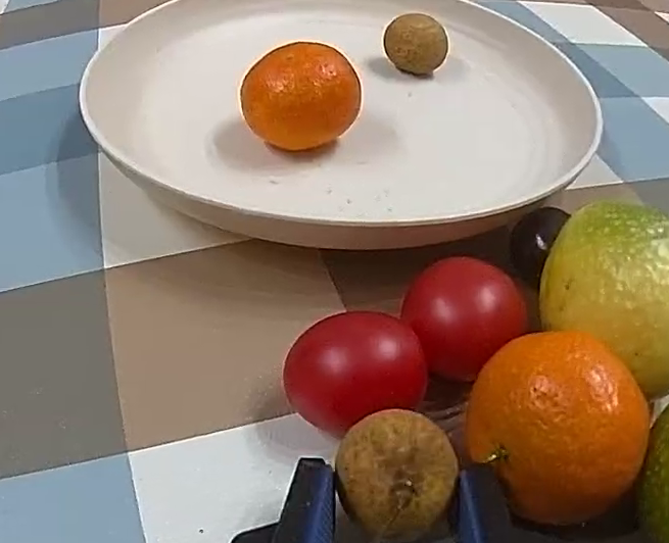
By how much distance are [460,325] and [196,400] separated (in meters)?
0.075

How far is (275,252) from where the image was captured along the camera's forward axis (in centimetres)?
21.3

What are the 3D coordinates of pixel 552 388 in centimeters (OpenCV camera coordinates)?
(4.6, 2.4, 12.6)

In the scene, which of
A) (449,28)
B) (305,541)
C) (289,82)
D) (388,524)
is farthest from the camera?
(449,28)

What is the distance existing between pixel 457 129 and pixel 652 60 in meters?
0.214

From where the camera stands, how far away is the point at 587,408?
0.400ft

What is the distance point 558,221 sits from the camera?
19.9 centimetres

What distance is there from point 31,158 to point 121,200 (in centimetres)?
5.8

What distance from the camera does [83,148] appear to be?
0.831 feet

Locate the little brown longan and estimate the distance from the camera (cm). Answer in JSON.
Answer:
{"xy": [395, 489], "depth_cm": 11.0}

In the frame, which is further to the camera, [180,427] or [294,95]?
[294,95]

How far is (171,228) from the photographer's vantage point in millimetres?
219

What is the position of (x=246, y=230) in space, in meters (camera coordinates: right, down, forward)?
(-0.027, -0.013, 0.191)

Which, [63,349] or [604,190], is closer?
[63,349]

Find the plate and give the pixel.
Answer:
[165,167]

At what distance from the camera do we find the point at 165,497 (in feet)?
0.485

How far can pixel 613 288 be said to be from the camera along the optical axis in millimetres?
146

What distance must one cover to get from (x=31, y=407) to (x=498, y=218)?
153 mm

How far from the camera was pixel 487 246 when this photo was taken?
0.221 meters
